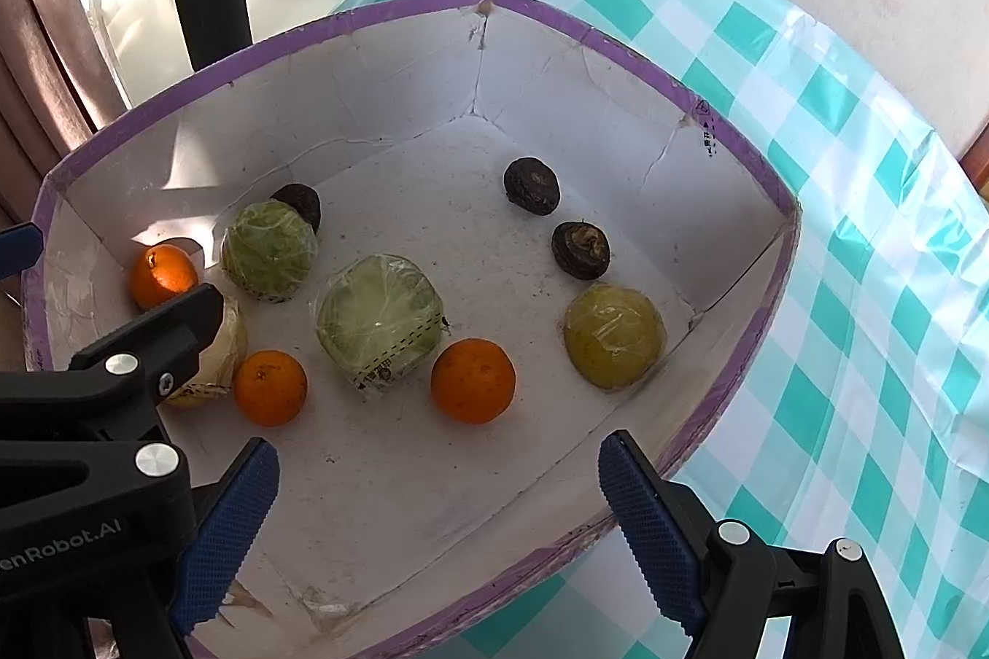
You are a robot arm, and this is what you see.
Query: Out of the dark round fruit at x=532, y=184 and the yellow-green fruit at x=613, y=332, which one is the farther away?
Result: The dark round fruit
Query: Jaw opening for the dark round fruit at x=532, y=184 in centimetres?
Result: Roughly 4.0 cm
